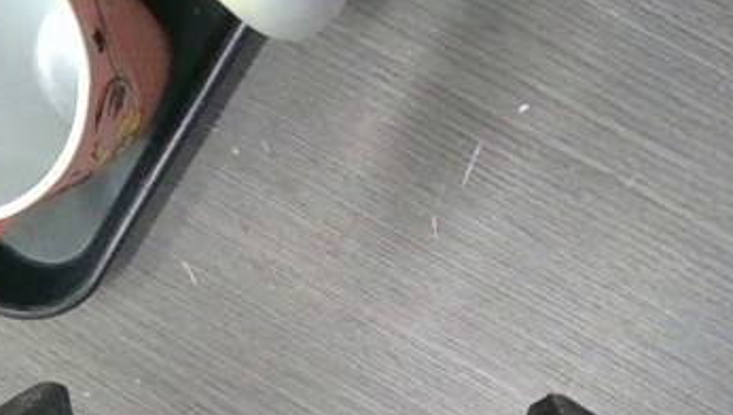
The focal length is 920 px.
Operator: In three-dimensional space, how far apart are point column 210, row 22 and point column 439, row 392, in centimetres?
Robot: 15.9
Operator: the depth at point column 537, row 382, in centimetres?
Robot: 33.5
Operator: Let me know whether point column 276, row 51 is farther from the camera than 20 cm. (yes/no)
Robot: Yes
Operator: What's the camera's distance to point column 439, row 392, in centimetres?
Robot: 34.2
Operator: distance from camera to point column 126, row 259, in centimetres?
Robot: 35.3
Operator: Distance from point column 126, row 259 to point column 426, row 339, in centimetres?
Robot: 12.0
Operator: Measure the straight-line distance from point column 276, row 51 to point column 537, row 382. Measure in centimetres.
Robot: 15.2
Operator: camera to point column 210, row 22 distance pls
Measure in centimetres.
Robot: 32.9
